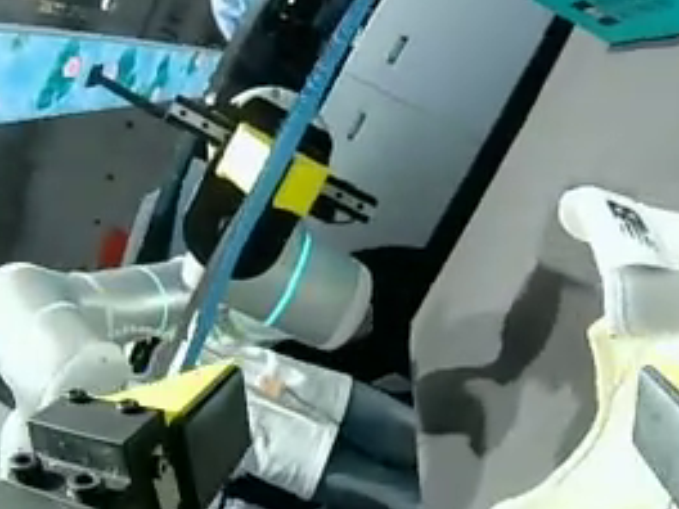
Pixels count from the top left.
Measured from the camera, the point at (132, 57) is six hundred three centimetres away.
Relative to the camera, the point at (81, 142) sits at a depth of six hundred twenty-four centimetres.
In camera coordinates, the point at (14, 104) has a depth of five hundred forty-seven centimetres.
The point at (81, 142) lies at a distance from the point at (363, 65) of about five hundred five centimetres.
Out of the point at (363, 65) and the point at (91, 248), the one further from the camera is the point at (91, 248).
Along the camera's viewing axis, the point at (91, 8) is five hundred sixty-six centimetres out.
